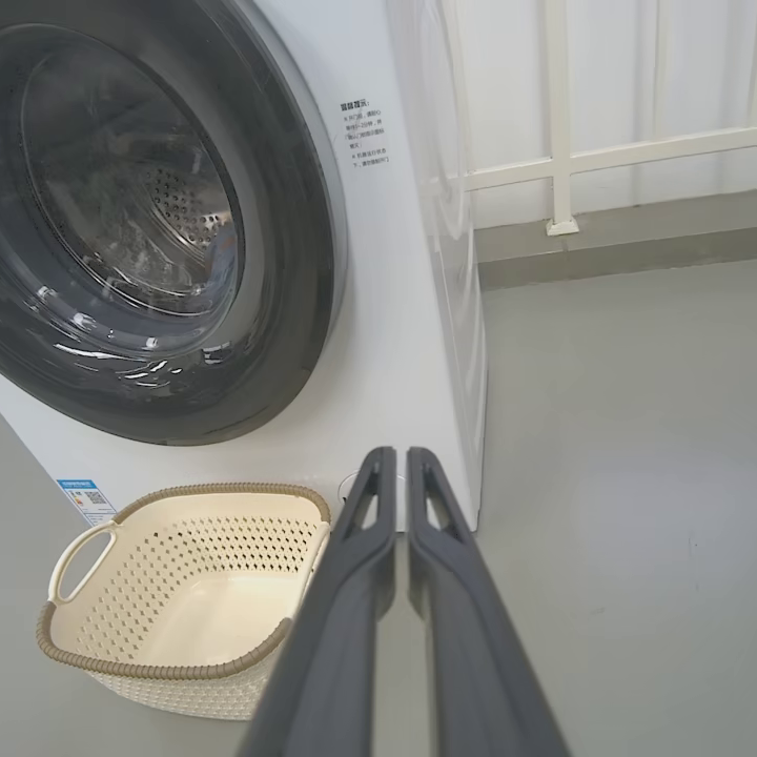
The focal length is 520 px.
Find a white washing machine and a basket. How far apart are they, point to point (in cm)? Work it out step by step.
White washing machine: pixel (145, 322), depth ~ 57.1 cm
Basket: pixel (172, 621), depth ~ 62.1 cm
Offset in the image plane ~ 36.0 cm
Depth offset = 62.1 - 57.1 = 5.0 cm
Distance = sqrt(offset in the image plane**2 + depth offset**2) = sqrt(36.0**2 + 5.0**2) = 36.3 cm
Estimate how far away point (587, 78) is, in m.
1.067
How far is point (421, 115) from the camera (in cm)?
41.0
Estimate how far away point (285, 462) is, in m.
0.594
